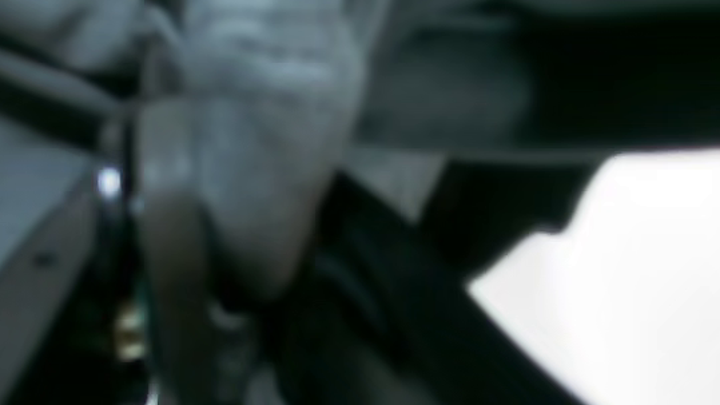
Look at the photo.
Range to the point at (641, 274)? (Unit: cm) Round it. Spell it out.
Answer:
Twenty-five centimetres
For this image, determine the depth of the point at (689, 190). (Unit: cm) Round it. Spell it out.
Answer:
Twenty-five centimetres
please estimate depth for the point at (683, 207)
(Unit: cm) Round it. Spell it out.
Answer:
Twenty-five centimetres
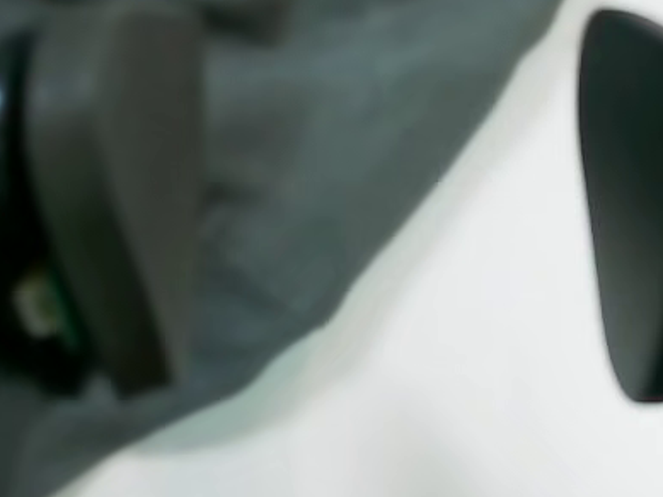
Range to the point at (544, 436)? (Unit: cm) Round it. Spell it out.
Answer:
Eighteen centimetres
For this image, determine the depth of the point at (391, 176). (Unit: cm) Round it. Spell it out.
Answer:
Seventeen centimetres
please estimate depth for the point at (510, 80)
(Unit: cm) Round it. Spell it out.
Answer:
Eighteen centimetres
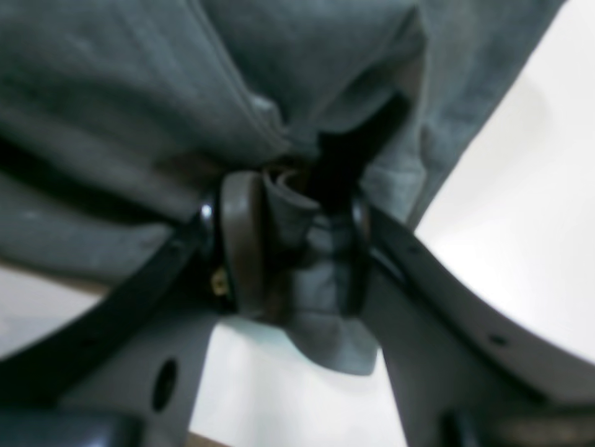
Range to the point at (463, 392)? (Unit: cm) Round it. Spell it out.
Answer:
Six centimetres
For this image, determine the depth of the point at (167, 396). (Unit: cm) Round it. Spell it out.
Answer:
Seven centimetres
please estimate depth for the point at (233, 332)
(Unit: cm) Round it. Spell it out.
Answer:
Twelve centimetres
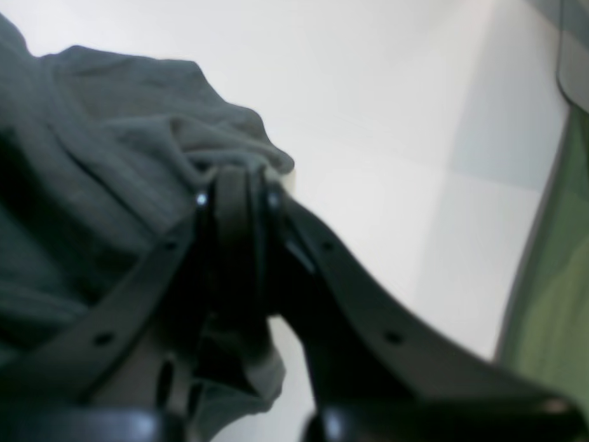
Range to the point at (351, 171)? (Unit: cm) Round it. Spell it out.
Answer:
Twenty-nine centimetres
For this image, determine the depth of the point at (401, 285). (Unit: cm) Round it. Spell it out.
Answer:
Twenty-eight centimetres
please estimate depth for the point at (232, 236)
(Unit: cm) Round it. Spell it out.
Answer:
Nine centimetres
